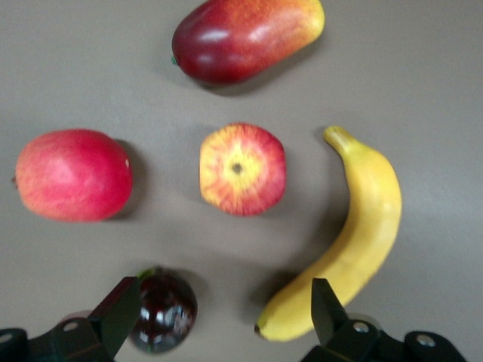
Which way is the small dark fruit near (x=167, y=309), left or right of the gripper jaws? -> left
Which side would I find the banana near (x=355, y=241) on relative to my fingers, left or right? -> right
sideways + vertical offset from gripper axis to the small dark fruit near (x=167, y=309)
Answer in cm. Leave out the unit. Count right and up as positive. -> -4.8, -3.8
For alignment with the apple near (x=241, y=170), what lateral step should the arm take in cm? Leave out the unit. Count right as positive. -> 0.9
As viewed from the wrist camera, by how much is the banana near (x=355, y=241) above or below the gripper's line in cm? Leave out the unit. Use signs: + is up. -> 1.0
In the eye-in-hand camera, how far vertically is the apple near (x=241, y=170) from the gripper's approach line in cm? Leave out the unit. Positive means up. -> 6.8
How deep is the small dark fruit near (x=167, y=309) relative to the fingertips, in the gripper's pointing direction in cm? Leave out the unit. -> 5.4
